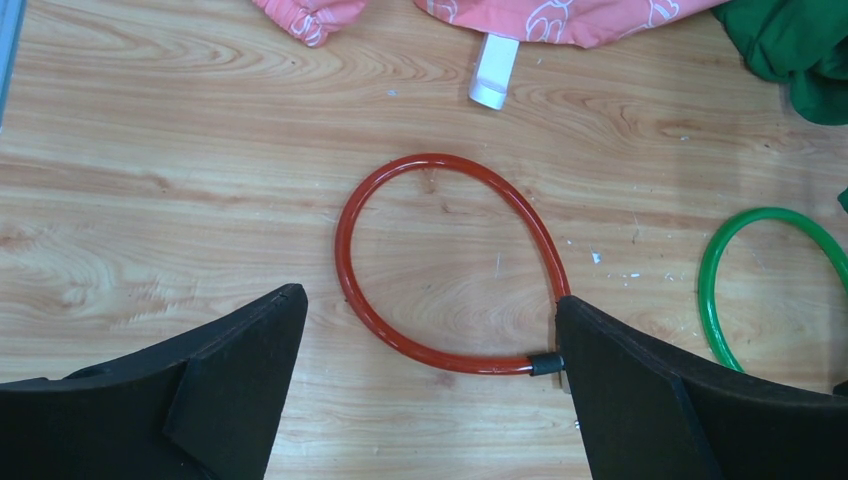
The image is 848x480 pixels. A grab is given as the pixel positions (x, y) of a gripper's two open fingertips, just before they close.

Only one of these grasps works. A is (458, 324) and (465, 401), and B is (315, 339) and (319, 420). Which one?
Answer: A

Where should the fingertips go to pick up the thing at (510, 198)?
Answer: [[402, 386], [421, 312]]

